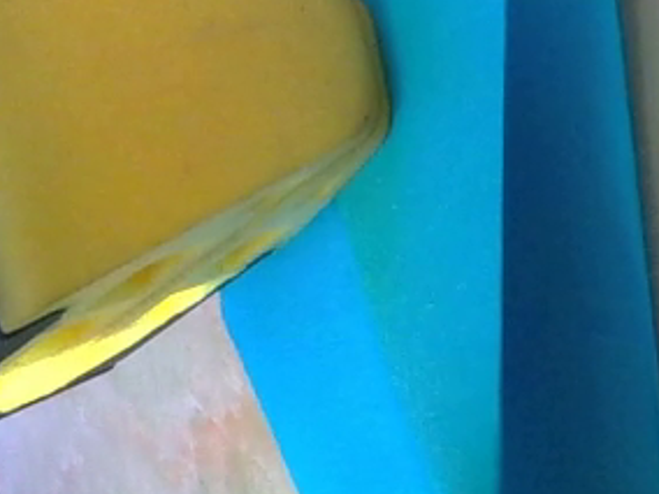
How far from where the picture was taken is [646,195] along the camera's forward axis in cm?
7.7

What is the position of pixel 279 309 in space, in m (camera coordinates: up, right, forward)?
(-0.009, -0.007, 0.137)

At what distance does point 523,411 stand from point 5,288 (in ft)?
0.16

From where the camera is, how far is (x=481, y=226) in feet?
0.28

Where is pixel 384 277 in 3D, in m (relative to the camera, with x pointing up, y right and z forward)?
(-0.003, 0.006, 0.102)

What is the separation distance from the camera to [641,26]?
0.07 metres

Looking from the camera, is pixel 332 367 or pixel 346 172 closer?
pixel 346 172

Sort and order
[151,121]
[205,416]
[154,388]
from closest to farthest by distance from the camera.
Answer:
[151,121] < [205,416] < [154,388]

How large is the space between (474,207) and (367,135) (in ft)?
0.04

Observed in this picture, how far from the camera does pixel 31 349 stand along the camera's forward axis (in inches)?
3.46

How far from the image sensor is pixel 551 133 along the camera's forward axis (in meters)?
0.08

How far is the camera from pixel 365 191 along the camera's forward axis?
0.333ft

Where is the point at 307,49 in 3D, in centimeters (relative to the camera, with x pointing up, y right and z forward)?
(1.8, -0.2, 8.5)

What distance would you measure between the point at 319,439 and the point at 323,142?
6.1 cm

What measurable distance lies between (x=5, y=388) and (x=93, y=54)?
1.54 inches

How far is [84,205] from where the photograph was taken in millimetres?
79

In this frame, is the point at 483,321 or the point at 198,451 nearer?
the point at 483,321

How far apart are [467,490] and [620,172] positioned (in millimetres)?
40

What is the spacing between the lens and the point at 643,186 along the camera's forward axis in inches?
3.02

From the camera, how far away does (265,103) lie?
0.08m

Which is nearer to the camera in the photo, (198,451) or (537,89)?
(537,89)

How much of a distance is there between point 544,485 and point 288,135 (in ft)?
0.14

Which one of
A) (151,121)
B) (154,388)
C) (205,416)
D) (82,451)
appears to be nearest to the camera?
(151,121)
